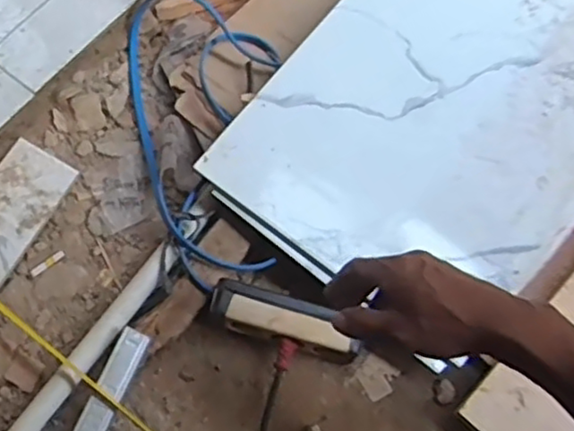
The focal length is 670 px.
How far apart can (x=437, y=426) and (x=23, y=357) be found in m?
0.444

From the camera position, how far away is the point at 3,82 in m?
0.756

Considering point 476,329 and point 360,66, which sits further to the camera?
point 360,66

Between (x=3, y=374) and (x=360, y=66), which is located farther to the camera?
(x=360, y=66)

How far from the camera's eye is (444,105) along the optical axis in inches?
31.05

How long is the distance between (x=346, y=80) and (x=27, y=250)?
0.417 meters

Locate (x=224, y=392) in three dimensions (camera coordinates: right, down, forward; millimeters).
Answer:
(-68, 185, 705)

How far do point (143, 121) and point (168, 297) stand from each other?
0.242 meters

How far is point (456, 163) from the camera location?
767mm

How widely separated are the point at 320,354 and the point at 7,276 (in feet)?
1.181

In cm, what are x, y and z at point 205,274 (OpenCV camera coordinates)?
(-9.0, 6.4, 72.1)

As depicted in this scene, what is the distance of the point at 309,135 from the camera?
2.481 ft

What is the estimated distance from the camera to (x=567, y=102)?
0.815 meters

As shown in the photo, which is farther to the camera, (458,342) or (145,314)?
(145,314)

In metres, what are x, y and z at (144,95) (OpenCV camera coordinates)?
(-0.184, -0.154, 0.842)

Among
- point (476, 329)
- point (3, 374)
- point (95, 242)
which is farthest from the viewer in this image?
point (95, 242)

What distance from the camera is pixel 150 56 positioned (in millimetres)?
862

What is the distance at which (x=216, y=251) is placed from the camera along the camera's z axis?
74.5 cm

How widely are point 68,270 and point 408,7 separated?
0.516m

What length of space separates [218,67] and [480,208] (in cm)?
34.3

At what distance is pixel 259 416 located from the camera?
0.691 meters

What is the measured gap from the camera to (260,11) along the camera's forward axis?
34.44 inches

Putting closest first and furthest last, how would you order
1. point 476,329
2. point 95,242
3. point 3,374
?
point 476,329
point 3,374
point 95,242
